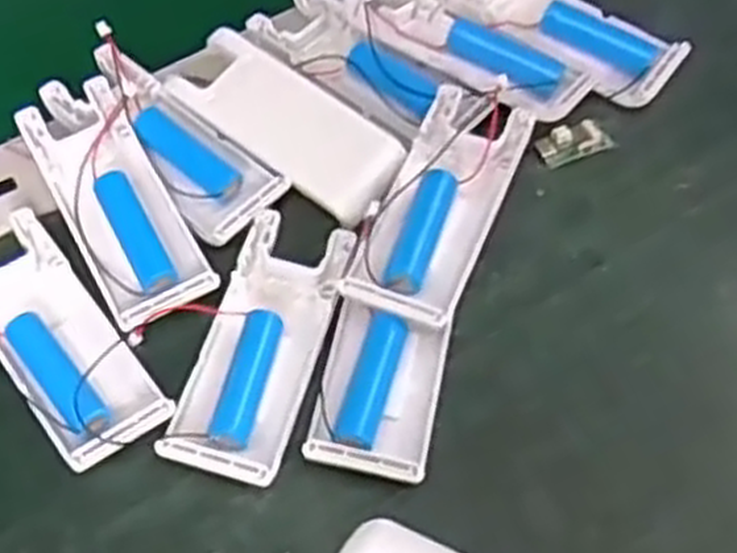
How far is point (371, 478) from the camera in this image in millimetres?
324

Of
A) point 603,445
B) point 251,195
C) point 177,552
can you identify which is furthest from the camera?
point 251,195

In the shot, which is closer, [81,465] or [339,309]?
[81,465]

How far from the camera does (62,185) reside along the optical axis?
37.5 cm

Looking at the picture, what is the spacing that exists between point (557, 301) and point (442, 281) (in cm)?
4.8

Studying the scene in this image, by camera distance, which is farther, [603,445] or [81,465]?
[603,445]

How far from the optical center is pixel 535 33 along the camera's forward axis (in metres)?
0.442

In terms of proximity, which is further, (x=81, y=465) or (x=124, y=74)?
(x=124, y=74)

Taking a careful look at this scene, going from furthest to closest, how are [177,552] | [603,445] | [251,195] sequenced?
[251,195] → [603,445] → [177,552]

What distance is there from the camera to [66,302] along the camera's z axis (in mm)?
352

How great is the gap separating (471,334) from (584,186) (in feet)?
0.286

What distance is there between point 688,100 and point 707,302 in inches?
3.88

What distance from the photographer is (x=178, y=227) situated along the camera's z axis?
1.208 feet

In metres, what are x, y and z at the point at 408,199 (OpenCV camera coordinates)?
(0.014, -0.028, 0.371)

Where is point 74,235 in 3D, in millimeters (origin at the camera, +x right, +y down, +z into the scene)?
(-110, -16, 365)

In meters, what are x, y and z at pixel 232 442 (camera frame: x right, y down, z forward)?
(-0.044, 0.054, 0.322)

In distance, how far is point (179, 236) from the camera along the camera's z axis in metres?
0.367

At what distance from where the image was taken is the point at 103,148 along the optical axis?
0.384 m

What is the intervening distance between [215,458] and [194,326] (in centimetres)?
5.5

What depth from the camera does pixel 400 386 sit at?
13.63 inches

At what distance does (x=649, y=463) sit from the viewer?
343 mm

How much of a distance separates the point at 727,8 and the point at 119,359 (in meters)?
0.314

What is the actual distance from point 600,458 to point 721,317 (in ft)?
0.250
